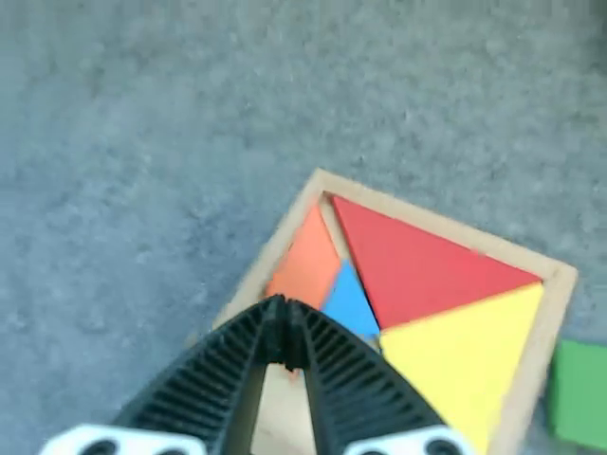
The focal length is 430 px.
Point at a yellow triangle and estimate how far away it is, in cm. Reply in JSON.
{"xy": [458, 355], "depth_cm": 16.2}
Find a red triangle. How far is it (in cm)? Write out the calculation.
Location: (415, 274)
Endpoints: (403, 324), (437, 236)
Size in the image = sqrt((437 - 403)^2 + (324 - 236)^2) = 94 px
Real size ≈ 4.1 cm
Depth = focal length * real size / size in the image = 430 * 4.1 / 94 = 18.8 cm
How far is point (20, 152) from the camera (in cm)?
24.4
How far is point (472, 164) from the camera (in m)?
0.210
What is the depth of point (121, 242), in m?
0.210
